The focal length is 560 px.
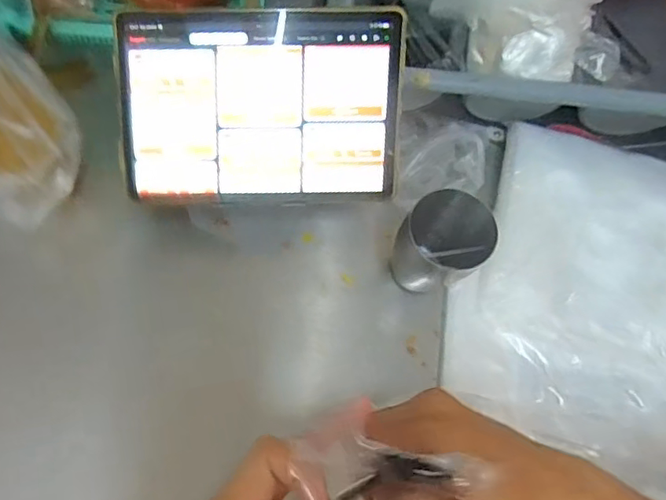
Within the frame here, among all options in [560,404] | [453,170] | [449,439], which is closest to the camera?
[449,439]

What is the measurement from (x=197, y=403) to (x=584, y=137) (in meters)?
0.497

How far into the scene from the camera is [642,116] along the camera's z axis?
63.7cm

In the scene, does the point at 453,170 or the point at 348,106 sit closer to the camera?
the point at 348,106

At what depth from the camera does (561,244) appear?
586mm

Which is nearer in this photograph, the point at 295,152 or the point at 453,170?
the point at 295,152

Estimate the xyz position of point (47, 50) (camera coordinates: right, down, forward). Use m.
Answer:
(-0.307, -0.214, 0.574)

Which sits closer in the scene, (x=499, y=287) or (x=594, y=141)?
(x=499, y=287)

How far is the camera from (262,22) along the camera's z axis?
0.502 metres

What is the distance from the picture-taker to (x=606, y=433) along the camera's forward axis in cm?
56.0

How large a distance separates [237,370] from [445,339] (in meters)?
0.216

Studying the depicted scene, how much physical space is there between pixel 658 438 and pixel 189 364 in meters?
0.449

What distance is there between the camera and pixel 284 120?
0.520 meters

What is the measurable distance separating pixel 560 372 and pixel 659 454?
0.352 feet

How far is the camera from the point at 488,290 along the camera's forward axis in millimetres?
582

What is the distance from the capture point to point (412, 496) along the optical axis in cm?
27.1

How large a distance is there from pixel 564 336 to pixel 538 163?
174 millimetres

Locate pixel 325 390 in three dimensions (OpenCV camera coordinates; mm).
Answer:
(-11, 147, 591)

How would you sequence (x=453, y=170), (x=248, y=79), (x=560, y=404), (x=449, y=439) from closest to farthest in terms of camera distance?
(x=449, y=439) → (x=248, y=79) → (x=560, y=404) → (x=453, y=170)

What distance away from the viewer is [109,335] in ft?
1.838

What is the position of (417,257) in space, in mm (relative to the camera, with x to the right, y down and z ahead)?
(73, 8, 535)

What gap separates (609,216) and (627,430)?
20.0cm

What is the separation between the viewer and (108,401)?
21.59 inches
